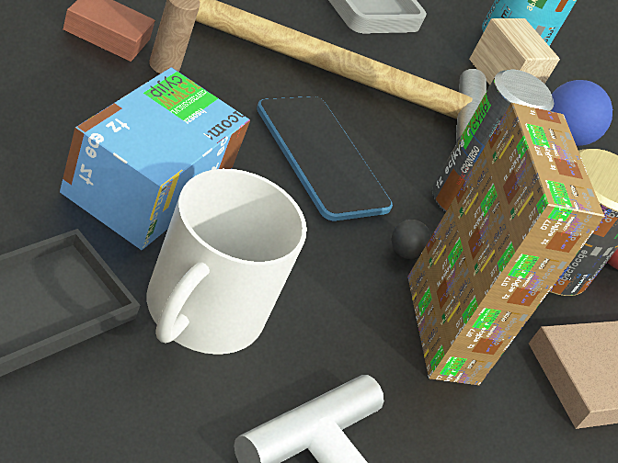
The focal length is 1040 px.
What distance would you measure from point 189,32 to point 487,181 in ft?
1.02

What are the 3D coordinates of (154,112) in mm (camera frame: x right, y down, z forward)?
(-114, -88, 772)

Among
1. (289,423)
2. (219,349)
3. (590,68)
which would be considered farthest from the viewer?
(590,68)

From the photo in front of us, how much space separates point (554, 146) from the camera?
695mm

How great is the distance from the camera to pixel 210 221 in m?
0.74

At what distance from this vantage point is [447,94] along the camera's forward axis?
1.00m

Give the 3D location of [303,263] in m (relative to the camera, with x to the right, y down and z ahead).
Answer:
(-0.004, 0.025, 0.811)

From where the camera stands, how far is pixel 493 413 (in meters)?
0.77

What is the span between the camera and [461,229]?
29.89 inches

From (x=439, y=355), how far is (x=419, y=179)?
223 millimetres

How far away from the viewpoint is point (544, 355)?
0.81 metres

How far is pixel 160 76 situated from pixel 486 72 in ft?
1.36

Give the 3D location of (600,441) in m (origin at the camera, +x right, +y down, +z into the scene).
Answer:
(0.220, 0.159, 0.784)

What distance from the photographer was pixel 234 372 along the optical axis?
71.5 cm

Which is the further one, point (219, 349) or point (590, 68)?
point (590, 68)

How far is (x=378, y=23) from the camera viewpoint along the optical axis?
1074 mm

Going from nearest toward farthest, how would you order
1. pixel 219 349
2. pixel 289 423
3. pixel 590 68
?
1. pixel 289 423
2. pixel 219 349
3. pixel 590 68

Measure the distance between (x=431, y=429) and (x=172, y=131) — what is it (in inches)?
11.21

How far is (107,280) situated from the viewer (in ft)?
2.37

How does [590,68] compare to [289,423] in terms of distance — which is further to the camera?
[590,68]

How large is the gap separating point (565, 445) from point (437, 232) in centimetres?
18.4

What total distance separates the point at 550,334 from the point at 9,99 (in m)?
0.47
